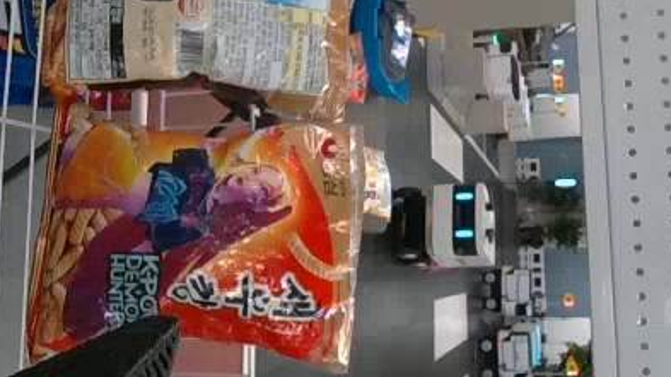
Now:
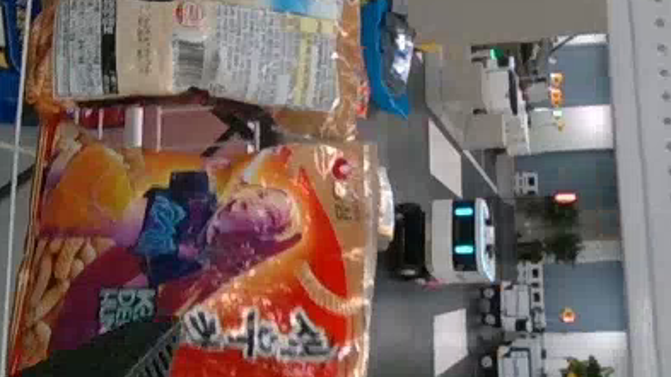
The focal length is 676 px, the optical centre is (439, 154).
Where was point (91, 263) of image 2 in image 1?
[102, 230]
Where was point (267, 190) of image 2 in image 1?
[261, 166]
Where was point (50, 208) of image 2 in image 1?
[64, 182]
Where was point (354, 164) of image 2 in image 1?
[341, 144]
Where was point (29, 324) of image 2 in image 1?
[47, 285]
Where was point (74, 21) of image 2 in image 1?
[85, 12]
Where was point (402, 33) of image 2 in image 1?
[401, 19]
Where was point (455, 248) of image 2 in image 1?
[455, 232]
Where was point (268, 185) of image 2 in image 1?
[262, 161]
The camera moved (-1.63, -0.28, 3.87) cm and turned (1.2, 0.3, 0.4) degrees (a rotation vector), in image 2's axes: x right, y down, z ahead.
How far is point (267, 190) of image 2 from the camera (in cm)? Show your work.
Match in image 1: (261, 166)
Lens distortion: small
Corrected for the turn = (261, 166) rotated by (-1.2, -0.3, -0.4) degrees = (257, 181)
Disparity in x = 257 − 267 = -10 px
Pixels from centre = 257 − 439 = -182 px
Depth = (focal length × move right − pixels from centre × move ahead) ÷ disparity = (676 × (-1.63) − (-182) × 3.87) ÷ (-10) = (-1101.88 − (-704.34)) ÷ (-10) = -397.54 ÷ (-10) = 39.8 cm
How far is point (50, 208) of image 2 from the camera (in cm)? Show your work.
Match in image 1: (64, 182)
Lens distortion: small
Corrected for the turn = (64, 182) rotated by (-1.2, -0.3, -0.4) degrees = (59, 199)
Disparity in x = 59 − 50 = 9 px, too small to triangulate
Depth by eye ≈ 37.8 cm
